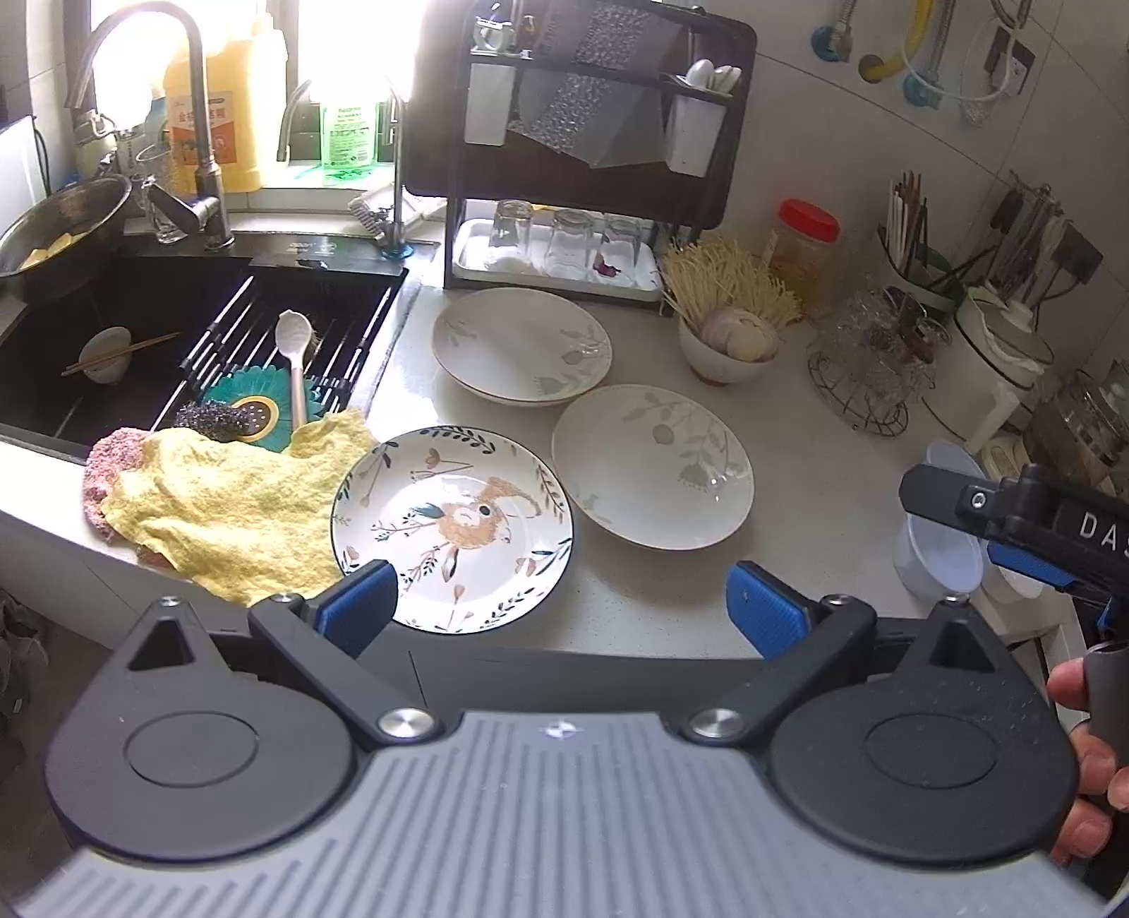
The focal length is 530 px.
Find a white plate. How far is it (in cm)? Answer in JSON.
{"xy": [641, 457], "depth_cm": 49.4}
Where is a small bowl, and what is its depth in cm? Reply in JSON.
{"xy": [715, 368], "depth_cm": 54.5}
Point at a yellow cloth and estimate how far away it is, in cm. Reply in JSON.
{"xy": [237, 514], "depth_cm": 37.0}
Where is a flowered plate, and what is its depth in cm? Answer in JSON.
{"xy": [472, 521], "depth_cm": 41.6}
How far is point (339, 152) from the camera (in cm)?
67.0
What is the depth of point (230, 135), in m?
0.573
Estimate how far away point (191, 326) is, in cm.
69.2
